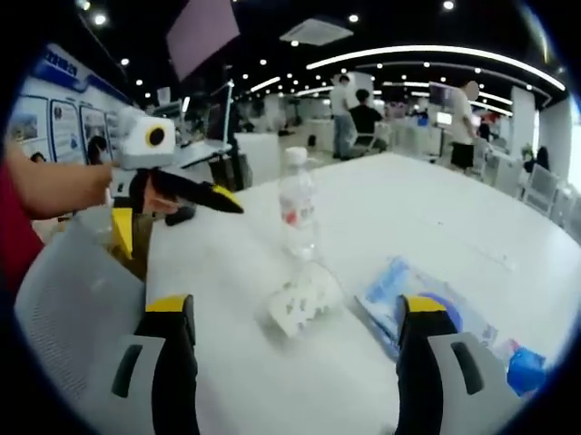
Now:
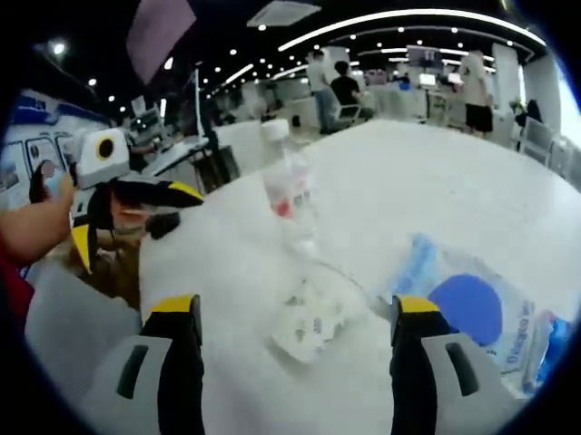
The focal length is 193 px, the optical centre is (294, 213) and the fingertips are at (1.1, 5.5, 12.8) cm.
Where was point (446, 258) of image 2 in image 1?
[417, 278]
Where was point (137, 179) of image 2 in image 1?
[179, 174]
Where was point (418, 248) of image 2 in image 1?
[393, 266]
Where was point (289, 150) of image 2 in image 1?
[303, 171]
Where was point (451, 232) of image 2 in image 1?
[428, 260]
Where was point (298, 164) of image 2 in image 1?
[308, 184]
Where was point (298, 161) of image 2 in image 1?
[308, 181]
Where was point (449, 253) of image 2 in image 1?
[421, 275]
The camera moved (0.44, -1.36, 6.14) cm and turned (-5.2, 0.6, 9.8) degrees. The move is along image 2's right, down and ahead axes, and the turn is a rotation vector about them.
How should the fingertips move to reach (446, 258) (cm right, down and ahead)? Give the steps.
In image 1: (417, 278)
Lens distortion: too large to triangulate
Estimated depth ≈ 17.5 cm
Right of the camera ≈ 18.3 cm
Down from the camera ≈ 5.4 cm
From the fingertips = (right, down, depth) - fingertips = (18.3, 5.4, 17.5) - (1.1, 5.5, 12.8) = (17.2, -0.1, 4.7) cm
Between the fingers? no
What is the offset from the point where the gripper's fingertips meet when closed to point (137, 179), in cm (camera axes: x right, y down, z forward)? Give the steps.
In image 1: (179, 174)
Lens distortion: too large to triangulate
Estimated depth ≈ 18.3 cm
Right of the camera ≈ -20.0 cm
Down from the camera ≈ -4.3 cm
From the fingertips = (right, down, depth) - fingertips = (-20.0, -4.3, 18.3) - (1.1, 5.5, 12.8) = (-21.1, -9.8, 5.5) cm
Between the fingers? no
